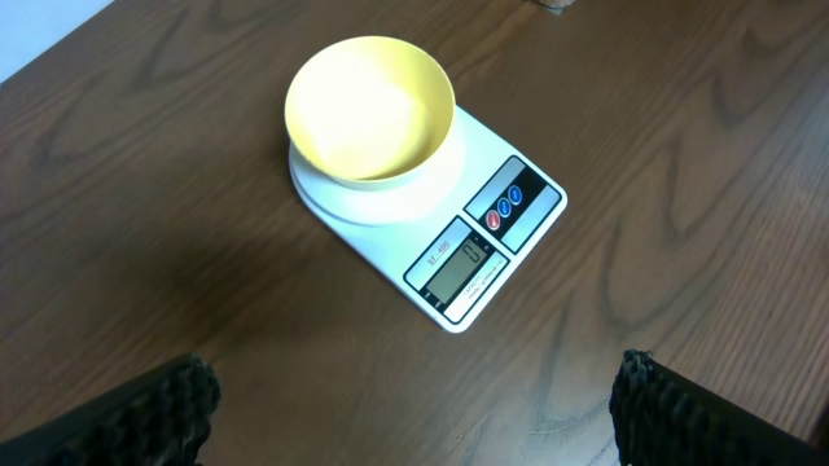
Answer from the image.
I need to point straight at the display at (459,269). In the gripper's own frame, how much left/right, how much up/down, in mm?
The in-plane displacement from the gripper axis to the display at (459,269) amounts to 31 mm right and 94 mm down.
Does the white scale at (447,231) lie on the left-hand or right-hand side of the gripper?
It's right for the white scale at (447,231).
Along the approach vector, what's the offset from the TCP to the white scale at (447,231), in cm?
The white scale at (447,231) is 22.5 cm ahead.
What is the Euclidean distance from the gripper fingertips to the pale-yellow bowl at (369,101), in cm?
Approximately 28.0 cm.
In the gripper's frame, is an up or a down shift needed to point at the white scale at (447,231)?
For pointing at the white scale at (447,231), the required vertical shift in gripper coordinates is down.
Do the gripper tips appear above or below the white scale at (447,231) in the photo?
In the photo, the gripper tips are below the white scale at (447,231).
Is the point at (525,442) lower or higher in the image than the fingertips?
In the image, the point at (525,442) appears lower than the fingertips.
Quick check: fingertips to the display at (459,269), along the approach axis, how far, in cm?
Roughly 20.6 cm.
